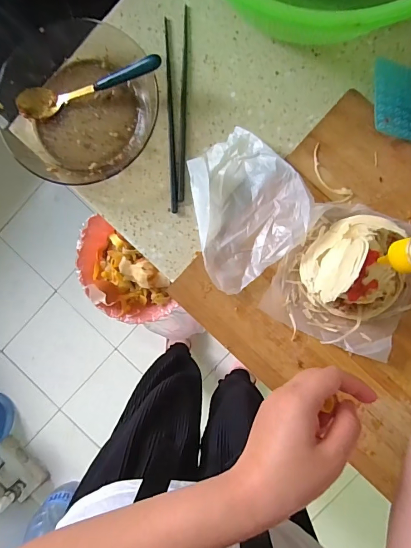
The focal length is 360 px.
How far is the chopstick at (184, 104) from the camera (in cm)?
44.4
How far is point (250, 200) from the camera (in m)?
0.40
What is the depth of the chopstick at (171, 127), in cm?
44.7
